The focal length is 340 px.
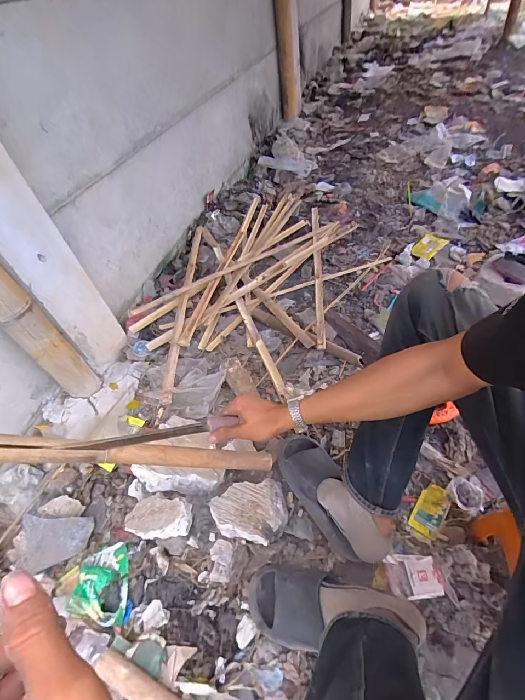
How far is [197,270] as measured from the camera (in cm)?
142.3

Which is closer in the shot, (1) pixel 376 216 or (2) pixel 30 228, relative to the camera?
(2) pixel 30 228

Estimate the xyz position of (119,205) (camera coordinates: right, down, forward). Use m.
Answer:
(-0.486, -0.490, 1.152)

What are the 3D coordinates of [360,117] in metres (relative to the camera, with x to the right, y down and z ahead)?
(0.654, -1.556, 2.272)

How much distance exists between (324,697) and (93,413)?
0.839m

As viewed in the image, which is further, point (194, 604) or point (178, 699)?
point (194, 604)

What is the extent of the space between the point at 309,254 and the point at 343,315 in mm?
306

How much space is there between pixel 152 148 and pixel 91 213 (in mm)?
357

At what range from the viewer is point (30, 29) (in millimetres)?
813

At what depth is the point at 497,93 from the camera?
2076 mm

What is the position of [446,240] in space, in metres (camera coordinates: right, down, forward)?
(0.719, -0.429, 1.328)

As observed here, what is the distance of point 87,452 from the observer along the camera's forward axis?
1.808 ft

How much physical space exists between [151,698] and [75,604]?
0.839 ft

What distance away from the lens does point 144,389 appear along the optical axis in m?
1.058

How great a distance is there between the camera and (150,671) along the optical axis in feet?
2.048

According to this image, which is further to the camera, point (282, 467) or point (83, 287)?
point (83, 287)

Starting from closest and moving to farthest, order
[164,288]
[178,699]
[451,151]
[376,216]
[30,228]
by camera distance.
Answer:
[178,699] → [30,228] → [164,288] → [376,216] → [451,151]

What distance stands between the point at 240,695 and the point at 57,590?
0.456 m

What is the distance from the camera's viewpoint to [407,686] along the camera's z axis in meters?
0.371

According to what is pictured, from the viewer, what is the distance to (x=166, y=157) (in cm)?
129.1

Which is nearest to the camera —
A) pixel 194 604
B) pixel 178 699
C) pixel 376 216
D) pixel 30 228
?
pixel 178 699

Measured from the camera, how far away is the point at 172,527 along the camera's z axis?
0.737m

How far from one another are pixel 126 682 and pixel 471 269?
1.448 meters
